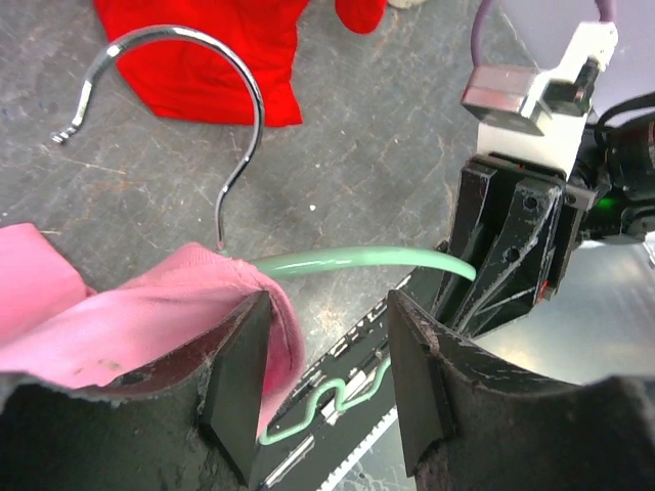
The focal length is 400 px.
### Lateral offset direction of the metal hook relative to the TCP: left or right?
left

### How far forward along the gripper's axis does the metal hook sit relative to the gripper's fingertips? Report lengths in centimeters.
35.1

